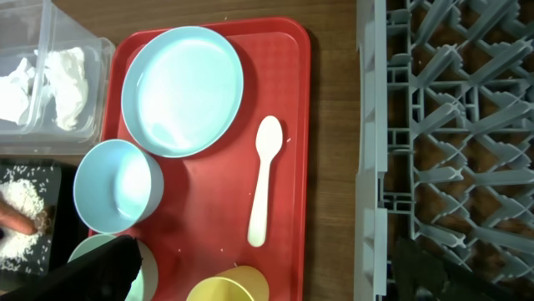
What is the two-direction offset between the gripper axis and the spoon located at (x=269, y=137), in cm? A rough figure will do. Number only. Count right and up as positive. [1, -6]
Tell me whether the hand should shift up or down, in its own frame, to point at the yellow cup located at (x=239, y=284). down
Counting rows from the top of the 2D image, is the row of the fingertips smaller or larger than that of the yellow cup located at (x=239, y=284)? Smaller.
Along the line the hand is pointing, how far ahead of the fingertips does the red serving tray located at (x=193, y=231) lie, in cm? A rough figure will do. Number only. 21
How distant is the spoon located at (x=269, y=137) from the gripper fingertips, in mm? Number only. 247
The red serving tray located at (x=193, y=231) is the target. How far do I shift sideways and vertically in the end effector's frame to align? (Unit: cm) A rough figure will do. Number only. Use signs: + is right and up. [-9, -17]
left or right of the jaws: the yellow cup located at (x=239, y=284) left
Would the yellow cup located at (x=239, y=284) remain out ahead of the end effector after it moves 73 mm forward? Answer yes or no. Yes.
